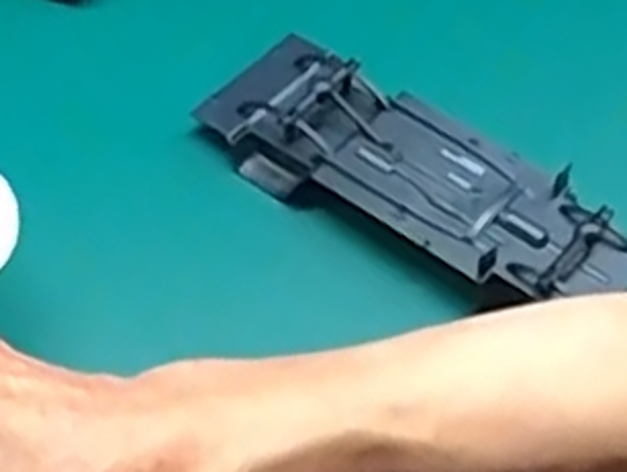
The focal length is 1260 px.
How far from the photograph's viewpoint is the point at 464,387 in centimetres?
36.2

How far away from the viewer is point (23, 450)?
297 mm

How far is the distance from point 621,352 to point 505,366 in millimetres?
40

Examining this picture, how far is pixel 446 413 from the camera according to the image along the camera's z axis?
0.36 m

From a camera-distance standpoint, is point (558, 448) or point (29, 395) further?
point (558, 448)

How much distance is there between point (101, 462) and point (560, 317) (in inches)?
6.25

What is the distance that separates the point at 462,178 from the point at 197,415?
22.6 cm

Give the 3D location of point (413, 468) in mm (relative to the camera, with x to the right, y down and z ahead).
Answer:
(28, 65, 353)

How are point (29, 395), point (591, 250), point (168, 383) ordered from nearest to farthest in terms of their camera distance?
point (29, 395), point (168, 383), point (591, 250)

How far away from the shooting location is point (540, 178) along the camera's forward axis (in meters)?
0.52

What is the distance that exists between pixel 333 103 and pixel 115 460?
0.27 metres

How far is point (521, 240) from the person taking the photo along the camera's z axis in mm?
502

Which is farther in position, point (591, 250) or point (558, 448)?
point (591, 250)

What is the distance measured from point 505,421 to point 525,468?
0.70 inches

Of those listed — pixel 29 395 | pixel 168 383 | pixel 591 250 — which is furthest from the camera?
pixel 591 250

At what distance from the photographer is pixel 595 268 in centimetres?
50.0

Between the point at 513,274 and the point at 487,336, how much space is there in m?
0.12

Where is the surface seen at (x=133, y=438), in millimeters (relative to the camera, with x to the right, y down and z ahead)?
(-45, 51, 314)

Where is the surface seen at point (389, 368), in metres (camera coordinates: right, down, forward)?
(0.022, 0.038, 0.361)

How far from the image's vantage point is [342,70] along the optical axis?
1.799ft

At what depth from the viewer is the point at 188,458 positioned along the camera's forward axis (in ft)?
1.05

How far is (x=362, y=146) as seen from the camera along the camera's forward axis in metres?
0.53

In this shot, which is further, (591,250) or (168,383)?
(591,250)
